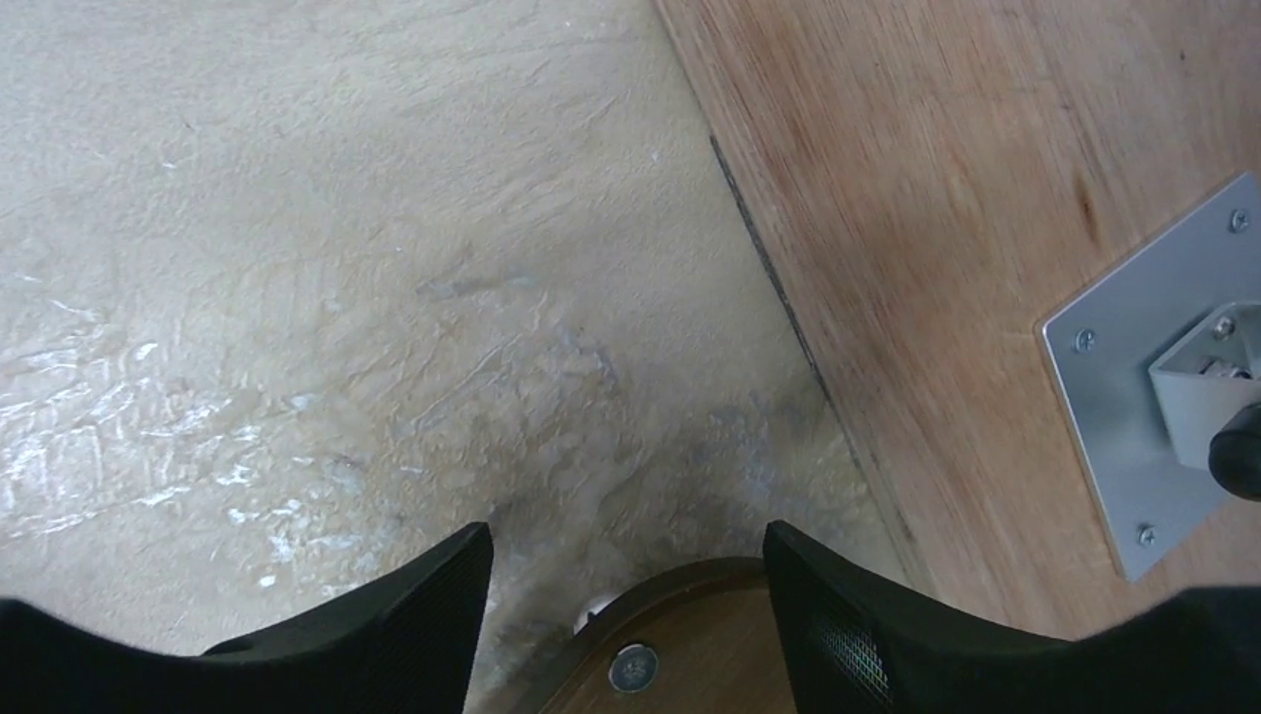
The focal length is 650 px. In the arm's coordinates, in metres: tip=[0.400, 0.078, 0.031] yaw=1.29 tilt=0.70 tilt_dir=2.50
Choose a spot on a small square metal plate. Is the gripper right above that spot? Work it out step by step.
Small square metal plate: at (1193, 271)
Where the gripper would land: (609, 498)
Error right in the image: about 0.188 m
Error up in the image: about 0.060 m
Image right, in the arm's axes = (cos(yaw), sin(yaw)) = (cos(1.29), sin(1.29)) = (0.277, 0.961)
Image up, in the arm's axes = (-sin(yaw), cos(yaw)) = (-0.961, 0.277)
Move = error right * image right + error up * image up = 0.188 * (0.277, 0.961) + 0.060 * (-0.961, 0.277) = (-0.006, 0.197) m
Goal = tip + move = (0.400, 0.078) + (-0.006, 0.197) = (0.394, 0.275) m
Length of the move = sqrt((-0.006)^2 + 0.197^2) = 0.197 m
Lined up (within 0.02 m)? 0.197 >= 0.02, so no
